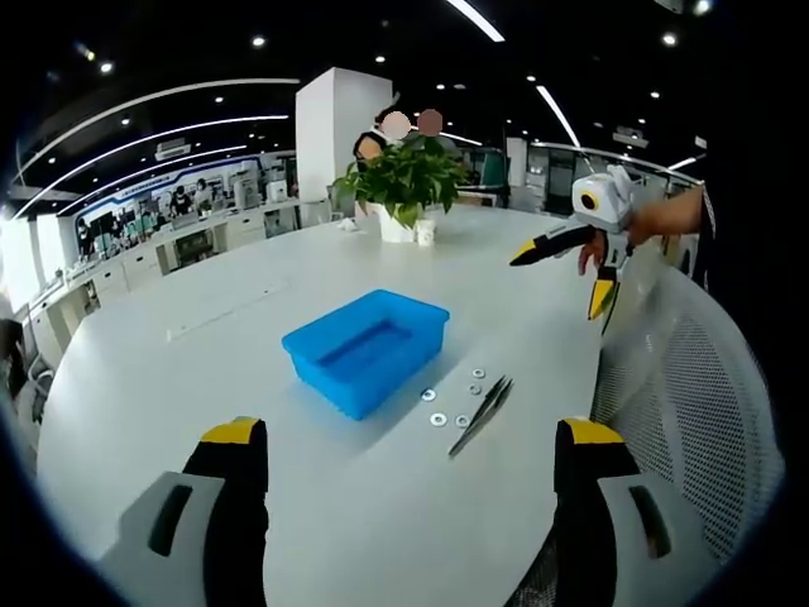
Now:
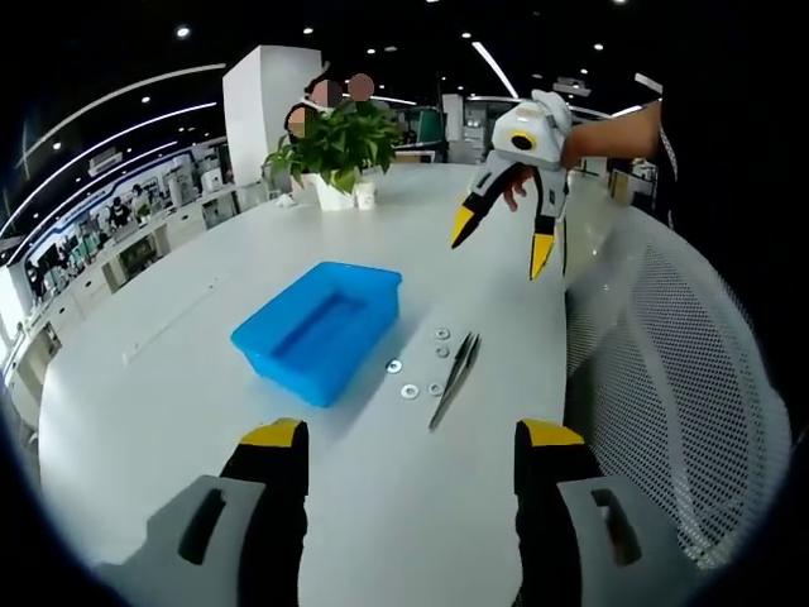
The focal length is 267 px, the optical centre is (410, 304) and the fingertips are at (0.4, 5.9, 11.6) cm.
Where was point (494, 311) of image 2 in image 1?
[532, 359]
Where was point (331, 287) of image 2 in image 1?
[383, 314]
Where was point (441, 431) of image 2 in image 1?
[461, 458]
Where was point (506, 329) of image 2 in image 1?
[540, 376]
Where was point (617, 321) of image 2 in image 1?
[644, 381]
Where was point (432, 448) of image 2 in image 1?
[453, 472]
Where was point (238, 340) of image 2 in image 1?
[288, 345]
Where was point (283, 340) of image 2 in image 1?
[330, 353]
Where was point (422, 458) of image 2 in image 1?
[438, 480]
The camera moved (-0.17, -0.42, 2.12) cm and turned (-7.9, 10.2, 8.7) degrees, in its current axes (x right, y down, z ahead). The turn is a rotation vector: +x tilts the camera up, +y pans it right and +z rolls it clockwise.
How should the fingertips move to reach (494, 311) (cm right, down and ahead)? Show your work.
Same point in image 1: (532, 359)
Lens distortion: too large to triangulate
Depth by eye ≈ 31.8 cm
Right of the camera ≈ 10.4 cm
Down from the camera ≈ 0.9 cm
From the fingertips = (right, down, depth) - fingertips = (10.4, 0.9, 31.8) - (0.4, 5.9, 11.6) = (10.0, -5.0, 20.2) cm
If I closed now, would that point be between the fingertips? no
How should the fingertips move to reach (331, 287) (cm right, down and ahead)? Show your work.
Same point in image 1: (383, 314)
Lens distortion: small
With the camera's turn undone = (383, 314) rotated by (7.9, -10.2, -8.7) degrees = (333, 285)
Disparity in x = 333 - 331 = 2 px, too small to triangulate
Depth by eye ≈ 34.9 cm
Right of the camera ≈ -10.5 cm
Down from the camera ≈ -2.2 cm
From the fingertips = (right, down, depth) - fingertips = (-10.5, -2.2, 34.9) - (0.4, 5.9, 11.6) = (-10.9, -8.1, 23.3) cm
If I closed now, would that point be between the fingertips? no
